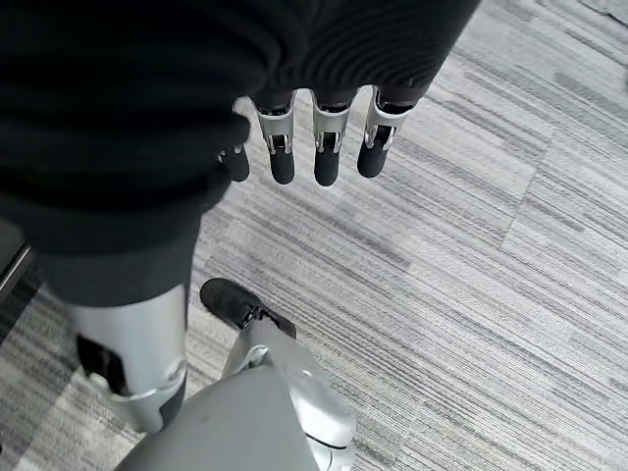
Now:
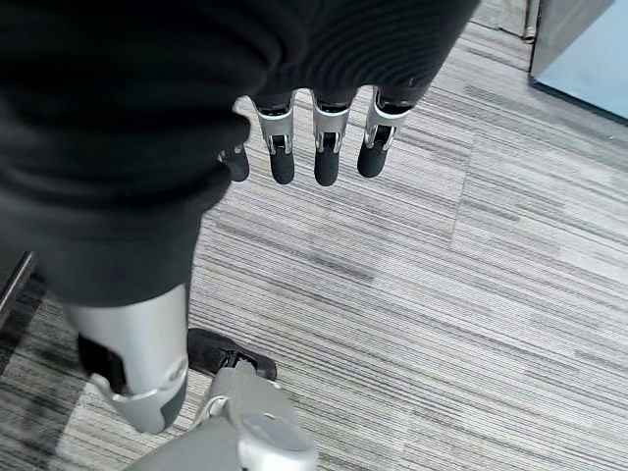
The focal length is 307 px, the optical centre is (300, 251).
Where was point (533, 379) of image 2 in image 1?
[558, 398]
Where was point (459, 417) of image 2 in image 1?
[472, 419]
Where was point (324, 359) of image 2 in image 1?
[344, 334]
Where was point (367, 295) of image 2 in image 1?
[400, 280]
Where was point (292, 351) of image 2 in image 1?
[314, 320]
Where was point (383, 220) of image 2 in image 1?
[433, 204]
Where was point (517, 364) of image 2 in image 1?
[545, 380]
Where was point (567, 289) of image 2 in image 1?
[618, 314]
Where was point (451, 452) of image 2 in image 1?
[456, 450]
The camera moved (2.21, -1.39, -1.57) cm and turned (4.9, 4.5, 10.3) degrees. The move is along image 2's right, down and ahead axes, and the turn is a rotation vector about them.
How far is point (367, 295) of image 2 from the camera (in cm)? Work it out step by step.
Same point in image 1: (400, 280)
Lens distortion: small
Without the rotation = (400, 280) rotated by (-4.9, -4.5, -10.3) degrees = (381, 290)
Shift in x = 381 − 367 = 14 px
Pixels from centre = 381 − 300 = 81 px
Depth = (focal length × move right − pixels from centre × move ahead) ÷ shift = (307 × 2.21 − 81 × (-1.57)) ÷ 14 = (678.47 − (-127.17)) ÷ 14 = 805.64 ÷ 14 = 57.5 cm
